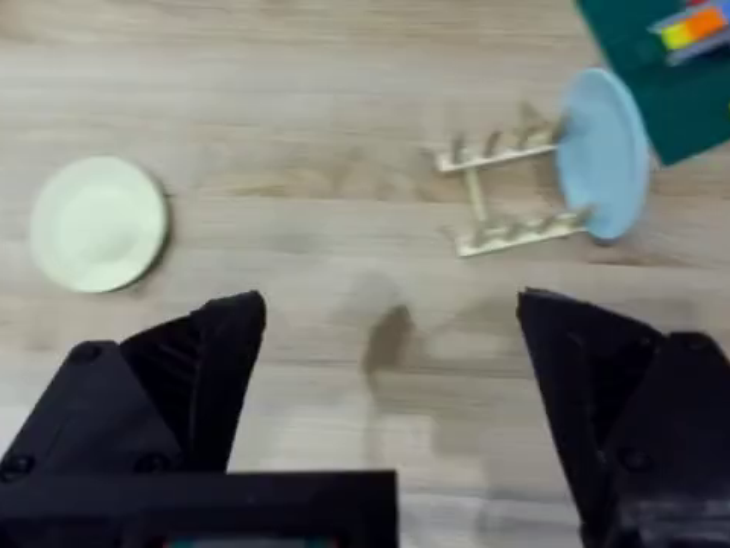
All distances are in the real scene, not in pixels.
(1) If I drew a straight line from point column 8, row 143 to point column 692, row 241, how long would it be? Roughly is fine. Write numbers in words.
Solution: Five hundred seventy-six millimetres.
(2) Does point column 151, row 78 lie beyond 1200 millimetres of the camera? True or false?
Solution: False.
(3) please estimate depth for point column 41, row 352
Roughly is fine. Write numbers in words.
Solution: Four hundred seventy millimetres.
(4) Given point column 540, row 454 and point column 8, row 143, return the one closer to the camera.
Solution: Point column 540, row 454.
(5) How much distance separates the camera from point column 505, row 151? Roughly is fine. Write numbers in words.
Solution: Four hundred twenty-nine millimetres.
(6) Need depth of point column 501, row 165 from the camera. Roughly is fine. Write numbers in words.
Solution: Four hundred forty-four millimetres.
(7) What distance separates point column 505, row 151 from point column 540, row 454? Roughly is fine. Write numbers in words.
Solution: Two hundred thirty-two millimetres.
